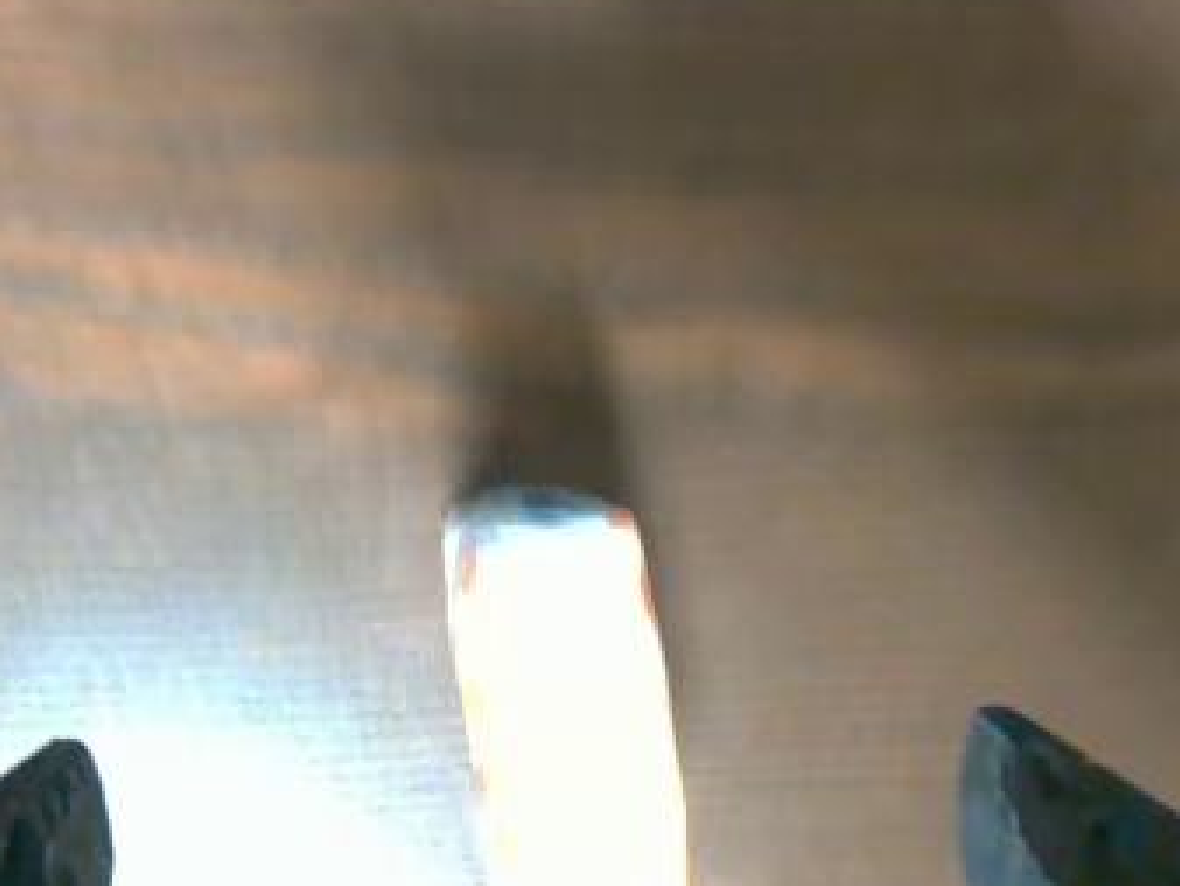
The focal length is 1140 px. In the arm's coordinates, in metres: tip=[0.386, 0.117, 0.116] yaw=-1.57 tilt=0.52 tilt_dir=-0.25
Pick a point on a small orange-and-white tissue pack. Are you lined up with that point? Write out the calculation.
Small orange-and-white tissue pack: pixel (554, 621)
Spot straight below the gripper: (419, 640)
Offset right in the picture ~ 0.016 m
Offset up in the picture ~ 0.009 m
Picture right, in the arm's axes = (cos(yaw), sin(yaw)) = (cos(-1.57), sin(-1.57)) = (0.001, -1.000)
Picture up, in the arm's axes = (-sin(yaw), cos(yaw)) = (1.000, 0.001)
Move = offset right * picture right + offset up * picture up = 0.016 * (0.001, -1.000) + 0.009 * (1.000, 0.001) = (0.009, -0.016) m
Target = tip + move = (0.386, 0.117) + (0.009, -0.016) = (0.395, 0.101) m
Distance to move = sqrt(0.009**2 + (-0.016)**2) = 0.018 m
Lined up (within 0.02 m)? 0.018 < 0.02, so yes
